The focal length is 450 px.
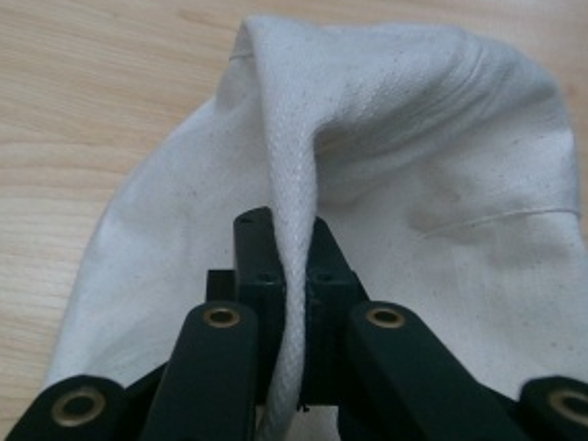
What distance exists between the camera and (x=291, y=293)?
0.083 m

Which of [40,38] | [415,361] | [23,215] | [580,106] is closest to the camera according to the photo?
[415,361]

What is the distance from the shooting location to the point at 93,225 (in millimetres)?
190

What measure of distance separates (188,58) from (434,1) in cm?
14.6

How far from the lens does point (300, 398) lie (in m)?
0.082

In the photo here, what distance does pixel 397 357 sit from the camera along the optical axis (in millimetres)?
64

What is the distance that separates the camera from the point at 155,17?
24.1 centimetres

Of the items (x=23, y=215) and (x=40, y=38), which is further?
(x=40, y=38)

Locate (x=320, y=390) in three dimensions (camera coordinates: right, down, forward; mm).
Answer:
(5, 31, 82)

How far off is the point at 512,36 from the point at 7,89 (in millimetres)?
274

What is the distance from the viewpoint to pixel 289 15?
0.830ft

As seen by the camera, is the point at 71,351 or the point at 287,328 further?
the point at 71,351

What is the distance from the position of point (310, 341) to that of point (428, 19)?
23.7 centimetres

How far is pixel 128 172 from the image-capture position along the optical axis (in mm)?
201

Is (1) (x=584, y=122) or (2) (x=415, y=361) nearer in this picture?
(2) (x=415, y=361)

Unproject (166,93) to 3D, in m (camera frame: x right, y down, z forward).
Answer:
(-0.065, -0.065, 0.222)

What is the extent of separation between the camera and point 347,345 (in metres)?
0.073

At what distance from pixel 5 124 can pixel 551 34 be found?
297mm

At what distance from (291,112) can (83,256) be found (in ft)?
0.395

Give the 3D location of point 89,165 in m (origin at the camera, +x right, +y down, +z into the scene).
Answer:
(-0.096, -0.026, 0.201)

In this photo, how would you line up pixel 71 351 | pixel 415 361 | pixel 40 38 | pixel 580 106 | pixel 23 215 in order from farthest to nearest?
pixel 580 106, pixel 40 38, pixel 23 215, pixel 71 351, pixel 415 361

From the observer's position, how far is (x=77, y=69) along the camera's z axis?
0.222 m

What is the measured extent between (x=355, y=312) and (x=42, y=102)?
208mm
